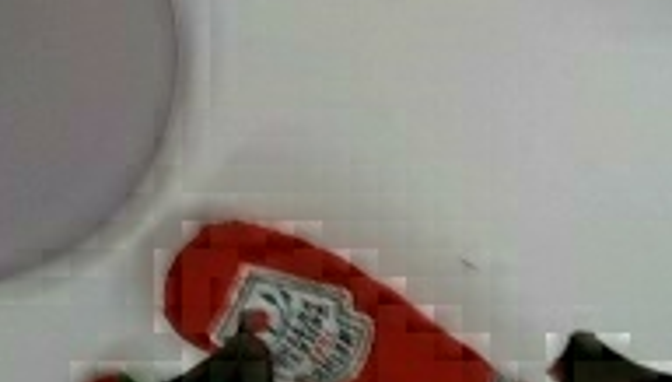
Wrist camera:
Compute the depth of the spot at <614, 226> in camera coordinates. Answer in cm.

59.6 cm

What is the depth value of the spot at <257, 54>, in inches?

22.5 in

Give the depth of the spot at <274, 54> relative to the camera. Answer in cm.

57.2 cm

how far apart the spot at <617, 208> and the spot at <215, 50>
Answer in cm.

23.0 cm

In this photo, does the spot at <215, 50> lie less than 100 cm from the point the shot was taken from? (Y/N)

Y

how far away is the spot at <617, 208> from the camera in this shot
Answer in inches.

23.5 in

